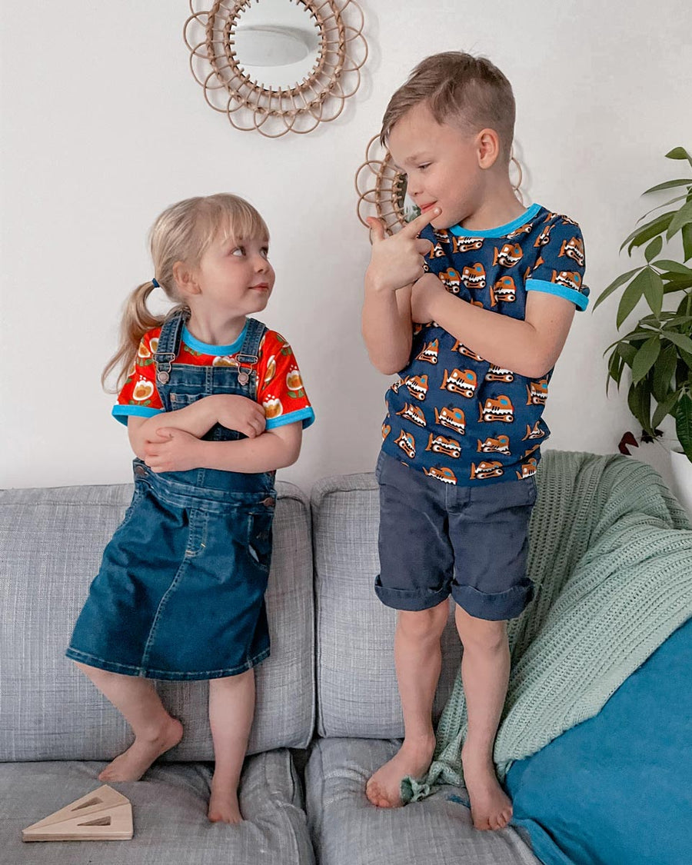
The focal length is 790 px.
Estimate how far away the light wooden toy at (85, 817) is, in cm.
123.9
